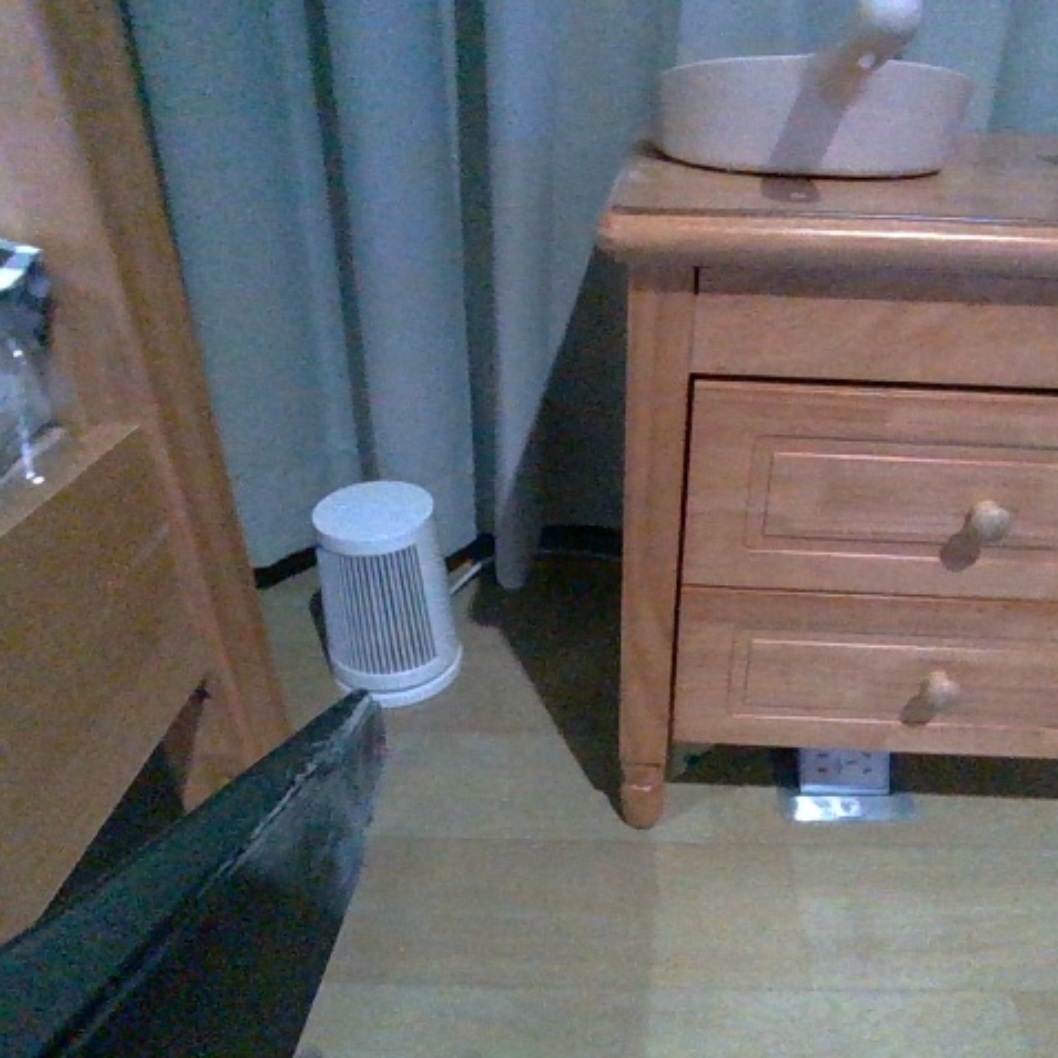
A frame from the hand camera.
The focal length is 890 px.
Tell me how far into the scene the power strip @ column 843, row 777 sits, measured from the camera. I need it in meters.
Its depth is about 0.766 m.
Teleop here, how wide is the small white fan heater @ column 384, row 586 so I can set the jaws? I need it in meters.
0.121 m wide.
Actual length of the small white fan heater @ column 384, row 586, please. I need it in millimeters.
It's 223 mm long.
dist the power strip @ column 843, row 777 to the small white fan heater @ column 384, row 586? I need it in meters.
Just about 0.450 m.
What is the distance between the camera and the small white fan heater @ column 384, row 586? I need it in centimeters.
Approximately 82.5 cm.
